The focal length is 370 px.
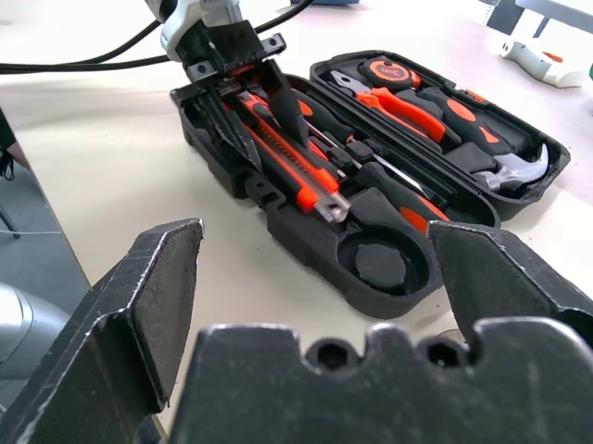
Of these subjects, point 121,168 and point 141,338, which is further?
point 121,168

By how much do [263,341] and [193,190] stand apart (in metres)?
0.232

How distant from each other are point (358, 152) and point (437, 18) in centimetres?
53.2

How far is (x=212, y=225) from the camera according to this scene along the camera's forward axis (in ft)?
0.820

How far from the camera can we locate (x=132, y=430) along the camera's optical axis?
2.52 inches

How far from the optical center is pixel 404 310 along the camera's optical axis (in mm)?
202

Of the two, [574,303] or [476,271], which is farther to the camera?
[476,271]

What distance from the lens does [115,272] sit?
65 mm

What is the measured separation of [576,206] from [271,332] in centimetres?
38.1

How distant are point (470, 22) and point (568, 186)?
469mm

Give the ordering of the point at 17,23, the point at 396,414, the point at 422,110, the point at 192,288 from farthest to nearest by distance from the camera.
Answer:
the point at 17,23 > the point at 422,110 > the point at 192,288 > the point at 396,414

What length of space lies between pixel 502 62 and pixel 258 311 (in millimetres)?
564

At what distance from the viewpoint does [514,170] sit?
11.96 inches

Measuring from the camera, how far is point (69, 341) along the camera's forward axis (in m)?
0.054

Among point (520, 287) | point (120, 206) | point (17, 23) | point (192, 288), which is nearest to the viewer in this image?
point (520, 287)

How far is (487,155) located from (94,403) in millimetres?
337

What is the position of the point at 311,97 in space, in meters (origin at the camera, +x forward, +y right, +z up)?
(0.351, 0.018, 0.117)

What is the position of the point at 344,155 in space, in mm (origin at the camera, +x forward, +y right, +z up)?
(286, 40, 49)

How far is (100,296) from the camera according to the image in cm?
6.0

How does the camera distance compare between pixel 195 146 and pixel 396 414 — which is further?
pixel 195 146

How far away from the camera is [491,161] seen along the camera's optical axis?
311 mm

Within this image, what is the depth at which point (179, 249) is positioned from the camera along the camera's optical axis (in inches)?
3.22

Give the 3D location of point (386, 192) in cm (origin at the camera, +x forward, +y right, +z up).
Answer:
(26.5, 6.7, 1.9)
